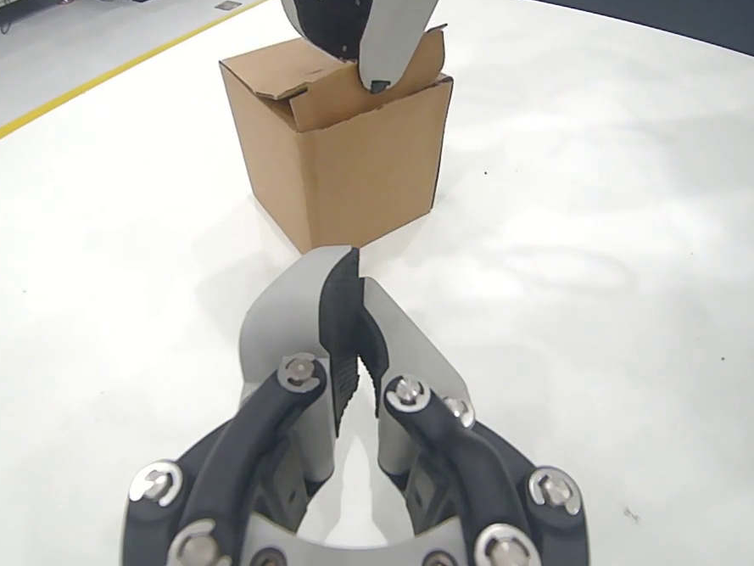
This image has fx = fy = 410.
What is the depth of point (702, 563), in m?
0.134
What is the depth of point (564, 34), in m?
0.402
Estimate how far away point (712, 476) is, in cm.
15.2
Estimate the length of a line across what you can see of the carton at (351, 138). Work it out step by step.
Actual span ≈ 11.2 cm
Edges: (243, 161), (446, 118)
Apparent span = √((446 - 243)² + (161 - 118)²) = 208 px
